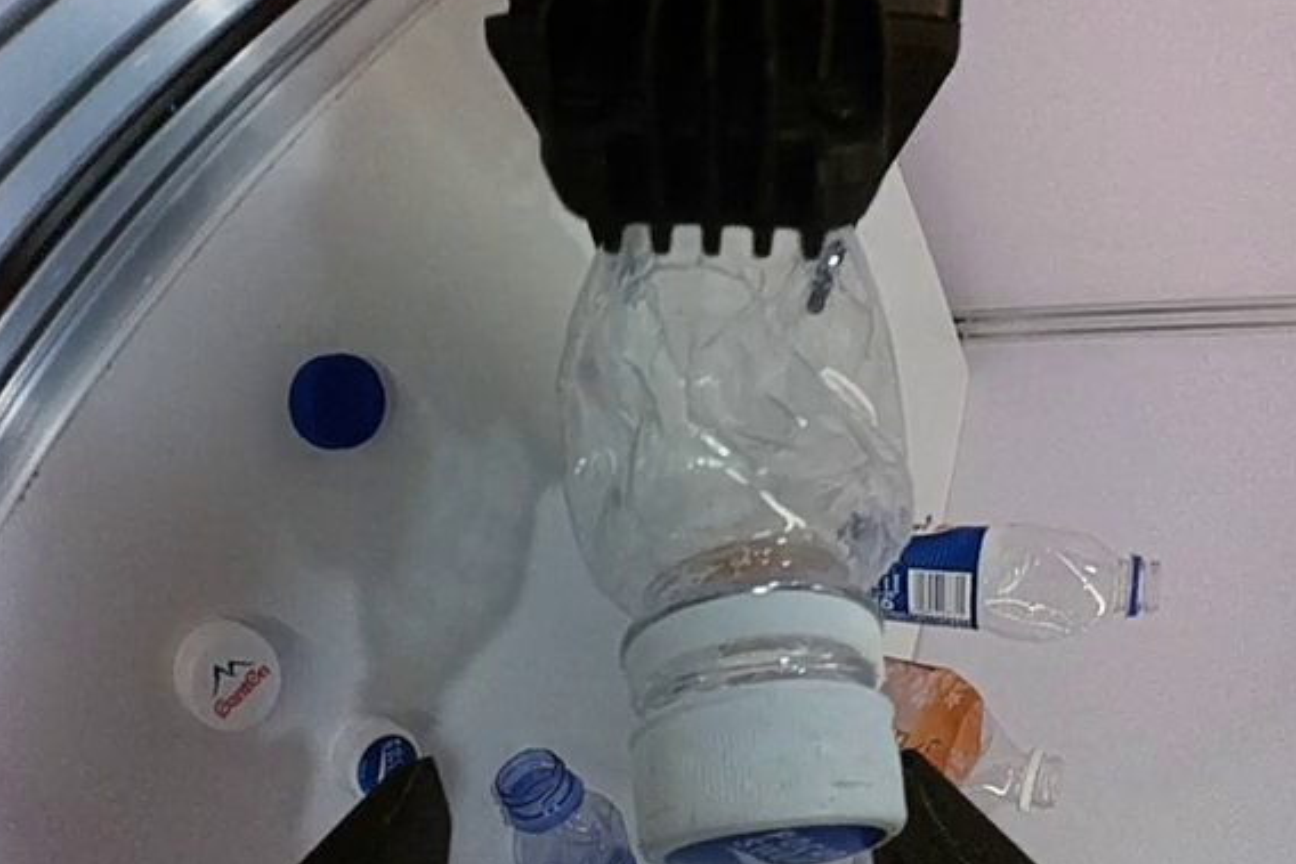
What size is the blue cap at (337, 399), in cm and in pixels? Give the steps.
True size ≈ 3.0 cm
Opposite edges: (337, 354), (337, 450)
Size in pixels = 450 − 354 = 96 px
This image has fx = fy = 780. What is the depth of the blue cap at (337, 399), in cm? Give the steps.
Depth = focal length × true size ÷ size in pixels = 780 × 3.0 ÷ 96 = 24.4 cm
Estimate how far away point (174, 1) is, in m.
0.18
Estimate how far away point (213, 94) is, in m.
0.20
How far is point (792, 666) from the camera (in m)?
0.08
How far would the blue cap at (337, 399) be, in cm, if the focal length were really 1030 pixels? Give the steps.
Depth = focal length × true size ÷ size in pixels = 1030 × 3.0 ÷ 96 = 32.2 cm
